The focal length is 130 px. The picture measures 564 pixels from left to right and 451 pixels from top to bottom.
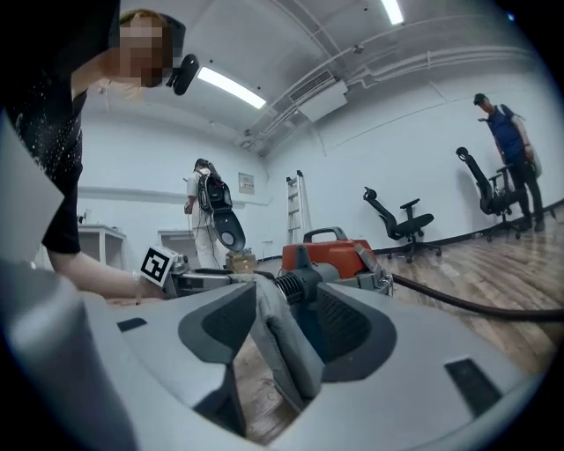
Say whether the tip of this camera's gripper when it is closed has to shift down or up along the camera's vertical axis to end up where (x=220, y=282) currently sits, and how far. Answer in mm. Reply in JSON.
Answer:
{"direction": "down", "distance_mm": 78}

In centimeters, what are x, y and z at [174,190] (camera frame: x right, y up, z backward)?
(-206.0, 61.2, -206.4)

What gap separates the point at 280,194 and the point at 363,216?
6.817ft

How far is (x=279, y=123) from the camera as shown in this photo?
9.050 feet

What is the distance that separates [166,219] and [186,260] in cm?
253.1

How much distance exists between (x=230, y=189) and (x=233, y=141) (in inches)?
56.21

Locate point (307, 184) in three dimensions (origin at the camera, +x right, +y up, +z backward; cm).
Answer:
(55.1, 86.3, -288.4)

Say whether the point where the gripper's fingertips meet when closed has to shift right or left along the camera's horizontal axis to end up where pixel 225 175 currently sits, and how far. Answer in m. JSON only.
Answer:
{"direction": "left", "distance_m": 1.365}

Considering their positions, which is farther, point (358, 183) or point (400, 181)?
point (358, 183)

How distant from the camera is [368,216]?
2.035 meters

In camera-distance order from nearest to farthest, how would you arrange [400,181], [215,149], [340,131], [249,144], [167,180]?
[400,181]
[167,180]
[340,131]
[215,149]
[249,144]

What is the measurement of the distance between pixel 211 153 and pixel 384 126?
361.4cm

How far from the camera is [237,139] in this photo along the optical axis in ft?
9.730

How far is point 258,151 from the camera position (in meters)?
3.721

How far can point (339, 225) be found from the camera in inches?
94.32

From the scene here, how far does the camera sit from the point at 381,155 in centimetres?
182.9

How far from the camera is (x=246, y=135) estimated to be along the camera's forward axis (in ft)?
8.779

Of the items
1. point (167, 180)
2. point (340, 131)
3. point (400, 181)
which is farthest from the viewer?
point (340, 131)

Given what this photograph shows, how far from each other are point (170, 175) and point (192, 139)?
104.0 centimetres

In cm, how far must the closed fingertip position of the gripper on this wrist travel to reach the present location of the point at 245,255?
285.0

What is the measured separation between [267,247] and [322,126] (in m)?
3.292

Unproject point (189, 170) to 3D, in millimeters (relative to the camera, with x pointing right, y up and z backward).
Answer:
(-1937, 1084, -2301)

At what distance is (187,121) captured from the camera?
215.0 cm

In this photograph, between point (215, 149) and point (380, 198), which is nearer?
point (380, 198)

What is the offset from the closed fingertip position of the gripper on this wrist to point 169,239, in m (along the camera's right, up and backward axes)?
(-1.674, -0.185, -1.507)

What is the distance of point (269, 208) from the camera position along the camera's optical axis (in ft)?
12.262

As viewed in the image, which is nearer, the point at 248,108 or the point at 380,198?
the point at 380,198
